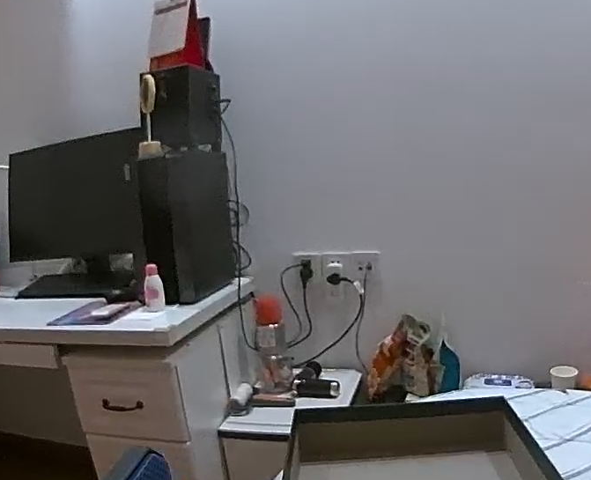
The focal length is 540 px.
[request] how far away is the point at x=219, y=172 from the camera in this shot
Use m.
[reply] ~1.444m.
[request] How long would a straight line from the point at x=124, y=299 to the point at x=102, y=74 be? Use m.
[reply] ~0.772m.
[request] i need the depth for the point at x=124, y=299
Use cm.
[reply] ~135.3cm.
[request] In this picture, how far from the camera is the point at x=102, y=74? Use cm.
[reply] ~164.7cm.
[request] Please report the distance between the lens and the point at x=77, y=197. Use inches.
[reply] ~60.1in.
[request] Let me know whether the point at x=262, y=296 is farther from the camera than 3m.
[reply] No.
